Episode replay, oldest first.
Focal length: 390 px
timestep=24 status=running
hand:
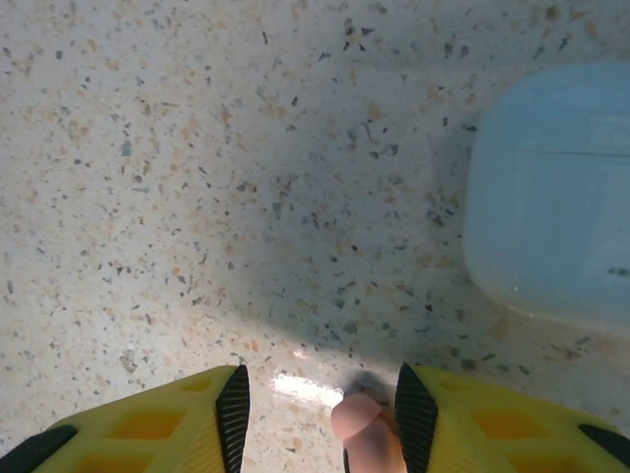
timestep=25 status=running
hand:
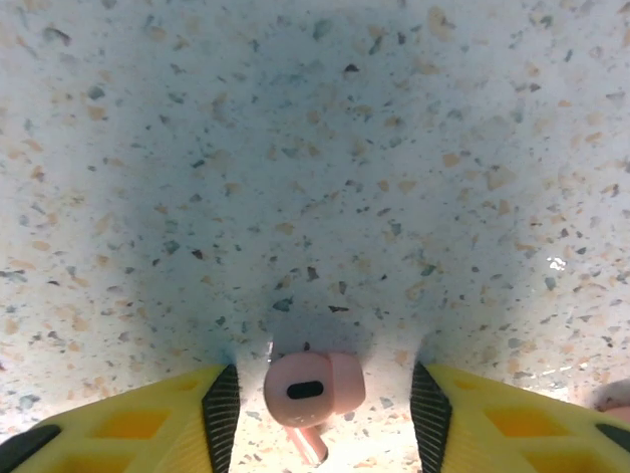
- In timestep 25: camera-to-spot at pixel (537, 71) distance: 0.068m
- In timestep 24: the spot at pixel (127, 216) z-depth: 0.124m
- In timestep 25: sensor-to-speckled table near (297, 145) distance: 0.074m
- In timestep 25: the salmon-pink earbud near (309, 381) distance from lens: 0.082m
